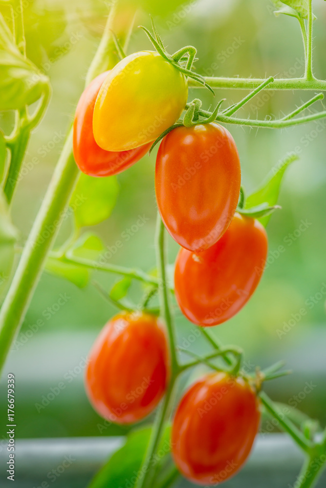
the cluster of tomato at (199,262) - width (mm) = 64
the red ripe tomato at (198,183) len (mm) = 40
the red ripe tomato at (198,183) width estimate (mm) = 26
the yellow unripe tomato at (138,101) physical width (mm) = 24
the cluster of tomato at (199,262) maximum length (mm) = 155
